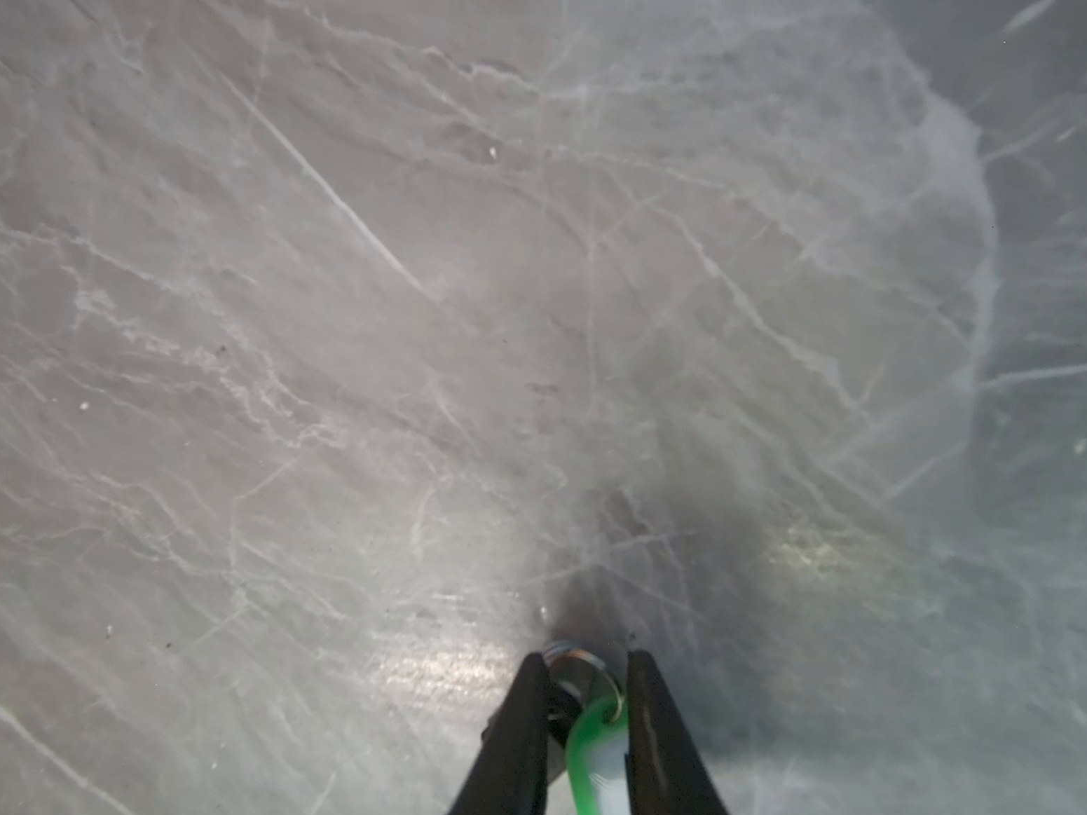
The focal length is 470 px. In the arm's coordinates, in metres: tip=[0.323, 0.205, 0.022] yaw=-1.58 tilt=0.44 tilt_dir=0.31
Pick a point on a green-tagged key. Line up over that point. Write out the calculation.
Green-tagged key: at (589, 749)
Going straight down, the gripper lands at: (587, 652)
Offset right in the picture ≈ 0.002 m
Offset up in the picture ≈ -0.014 m
Picture right, in the arm's axes = (cos(yaw), sin(yaw)) = (cos(-1.58), sin(-1.58)) = (-0.009, -1.000)
Picture up, in the arm's axes = (-sin(yaw), cos(yaw)) = (1.000, -0.009)
Move = offset right × picture right + offset up × picture up = 0.002 × (-0.009, -1.000) + (-0.014) × (1.000, -0.009) = (-0.014, -0.002) m
Goal = tip + move = (0.323, 0.205) + (-0.014, -0.002) = (0.309, 0.203) m
Length of the move = √((-0.014)² + (-0.002)²) = 0.014 m
Lined up to begin with (within 0.02 m)? 0.014 < 0.02, so yes
